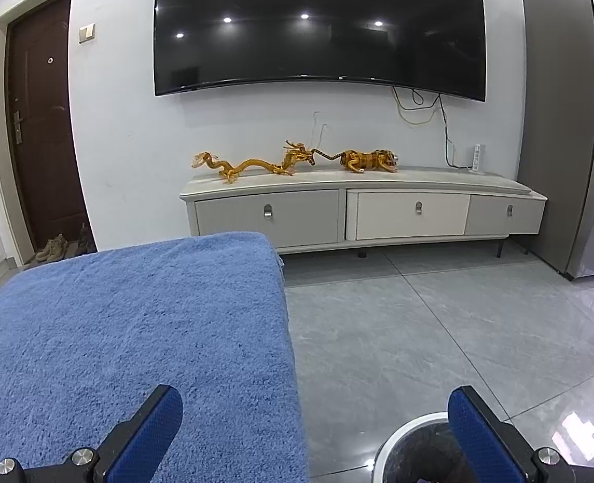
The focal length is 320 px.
(1) How distant is the point at (584, 235) from the bin at (385, 455)? (in cm)
Solution: That's roughly 161.2 cm.
(2) How distant is the point at (474, 304) from the point at (111, 451)? (in cm)
Solution: That's roughly 132.9 cm.
(3) How distant is the point at (525, 449) from the point at (553, 173)? (in cm)
Solution: That's roughly 190.9 cm.
(4) How distant is the point at (393, 331) from the point at (341, 125)? (in cm)
Solution: That's roughly 95.2 cm.
(5) Could you estimate how far the point at (553, 173) is from the camera? (in cm)
Solution: Looks like 132.1 cm.
